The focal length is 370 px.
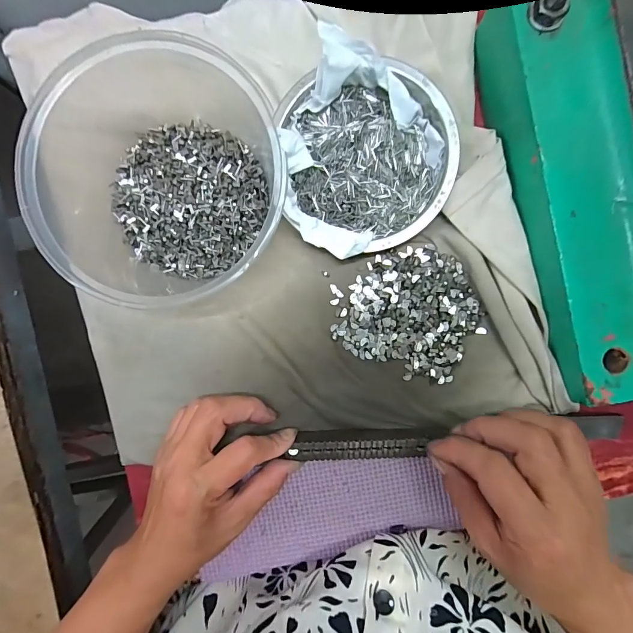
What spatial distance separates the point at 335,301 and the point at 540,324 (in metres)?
0.134

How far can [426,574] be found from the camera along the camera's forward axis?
22.8 cm

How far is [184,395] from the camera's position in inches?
10.42

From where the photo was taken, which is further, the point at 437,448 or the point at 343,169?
the point at 343,169

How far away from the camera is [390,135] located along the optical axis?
0.251m

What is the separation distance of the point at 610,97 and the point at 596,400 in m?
0.170

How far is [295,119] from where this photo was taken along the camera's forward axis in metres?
0.244

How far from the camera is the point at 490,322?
0.250 meters

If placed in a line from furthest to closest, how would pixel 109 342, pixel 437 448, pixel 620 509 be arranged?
pixel 620 509 > pixel 109 342 > pixel 437 448

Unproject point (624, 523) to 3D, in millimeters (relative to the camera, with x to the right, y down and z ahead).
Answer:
(837, 563, 995)

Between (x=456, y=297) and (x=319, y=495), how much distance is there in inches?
6.81

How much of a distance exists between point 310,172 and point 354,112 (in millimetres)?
50

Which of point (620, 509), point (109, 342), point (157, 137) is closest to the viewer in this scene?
point (157, 137)

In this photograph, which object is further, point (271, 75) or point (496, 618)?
point (271, 75)

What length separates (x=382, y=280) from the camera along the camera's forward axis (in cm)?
25.6

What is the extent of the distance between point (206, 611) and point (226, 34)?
0.430 m

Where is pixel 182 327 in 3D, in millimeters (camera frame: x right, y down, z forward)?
(-97, 8, 267)

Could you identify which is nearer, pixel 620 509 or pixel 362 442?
pixel 362 442

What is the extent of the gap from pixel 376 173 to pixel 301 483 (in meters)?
0.227

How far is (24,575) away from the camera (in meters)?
0.243

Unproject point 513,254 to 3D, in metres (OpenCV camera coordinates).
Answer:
(0.127, -0.040, 0.237)

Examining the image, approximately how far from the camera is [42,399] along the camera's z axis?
0.302 metres

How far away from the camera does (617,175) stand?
0.203m
